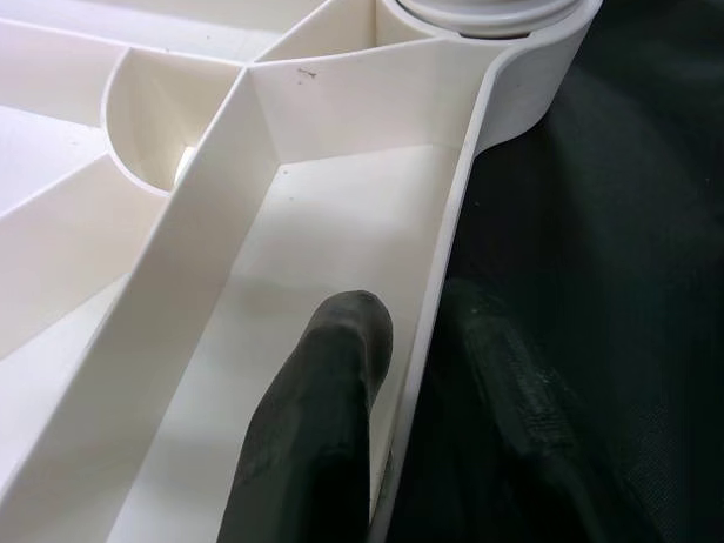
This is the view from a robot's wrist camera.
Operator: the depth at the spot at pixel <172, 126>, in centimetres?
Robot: approximately 15.2 cm
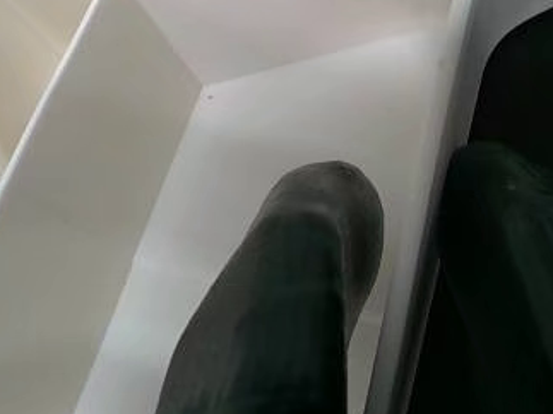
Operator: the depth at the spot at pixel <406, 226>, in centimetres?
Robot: approximately 8.5 cm
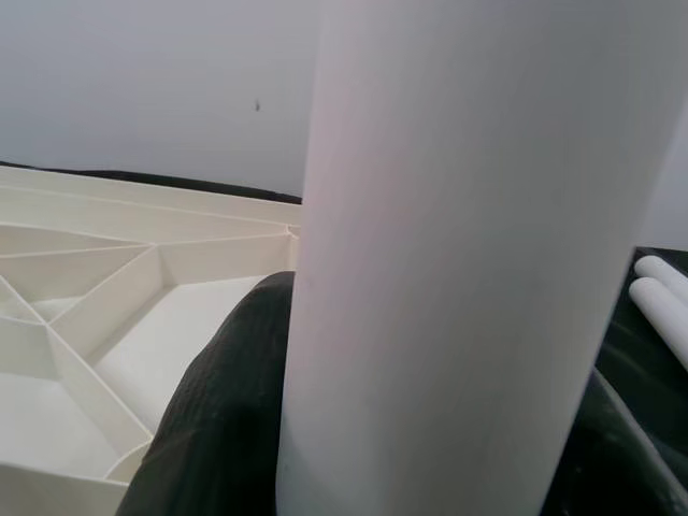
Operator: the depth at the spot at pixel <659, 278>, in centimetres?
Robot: approximately 34.4 cm
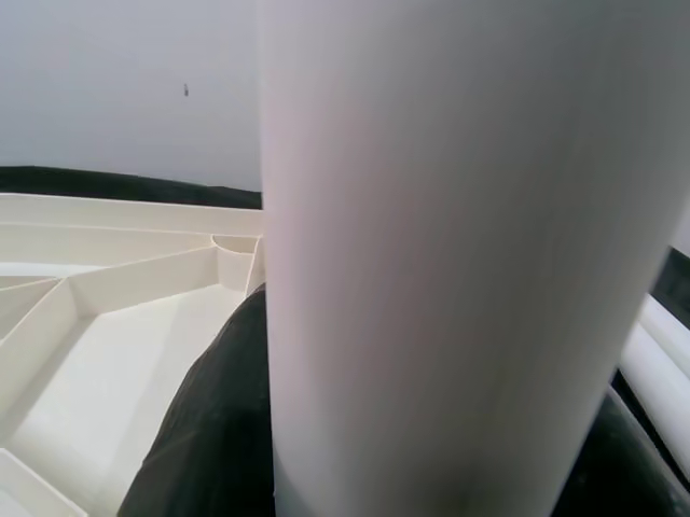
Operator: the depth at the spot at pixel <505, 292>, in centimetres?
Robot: approximately 5.1 cm
